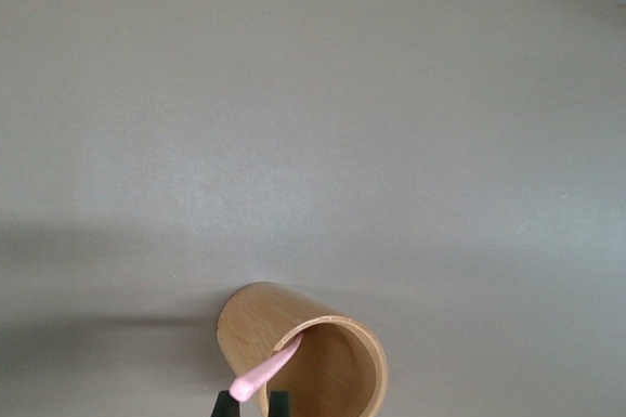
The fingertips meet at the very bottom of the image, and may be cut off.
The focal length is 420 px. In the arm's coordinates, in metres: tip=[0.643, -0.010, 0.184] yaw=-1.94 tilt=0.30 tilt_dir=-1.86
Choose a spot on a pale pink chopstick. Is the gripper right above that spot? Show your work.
Pale pink chopstick: at (247, 383)
Going straight down, the gripper lands at: (198, 316)
Error right in the picture ≈ -0.001 m
Error up in the picture ≈ 0.011 m, ignoring height (the point only appears below the landing spot because of the viewpoint)
Picture right, in the arm's axes = (cos(yaw), sin(yaw)) = (cos(-1.94), sin(-1.94)) = (-0.361, -0.933)
Picture up, in the arm's axes = (-sin(yaw), cos(yaw)) = (0.933, -0.361)
Move = error right × picture right + error up × picture up = -0.001 × (-0.361, -0.933) + 0.011 × (0.933, -0.361) = (0.011, -0.003) m
New position = tip + move = (0.643, -0.010) + (0.011, -0.003) = (0.654, -0.013) m
Length of the move = √(0.011² + (-0.003)²) = 0.011 m
Lined up (within 0.02 m)? 0.011 < 0.02, so yes
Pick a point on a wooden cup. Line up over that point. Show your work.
Wooden cup: at (334, 378)
Going straight down, the gripper lands at: (198, 316)
Error right in the picture ≈ 0.081 m
Error up in the picture ≈ -0.032 m
Picture right, in the arm's axes = (cos(yaw), sin(yaw)) = (cos(-1.94), sin(-1.94)) = (-0.361, -0.933)
Picture up, in the arm's axes = (-sin(yaw), cos(yaw)) = (0.933, -0.361)
Move = error right × picture right + error up × picture up = 0.081 × (-0.361, -0.933) + (-0.032) × (0.933, -0.361) = (-0.059, -0.064) m
New position = tip + move = (0.643, -0.010) + (-0.059, -0.064) = (0.584, -0.074) m
Length of the move = √((-0.059)² + (-0.064)²) = 0.087 m
Already lined up (within 0.02 m)? 0.087 ≥ 0.02, so no
